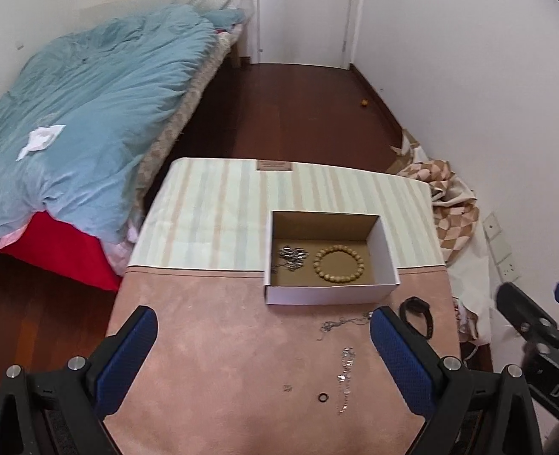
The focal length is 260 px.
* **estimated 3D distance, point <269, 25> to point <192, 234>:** 224.1 cm.
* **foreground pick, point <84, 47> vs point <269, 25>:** Point <84, 47>.
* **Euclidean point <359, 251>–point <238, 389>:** 29.0 cm.
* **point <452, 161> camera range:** 95.3 cm.
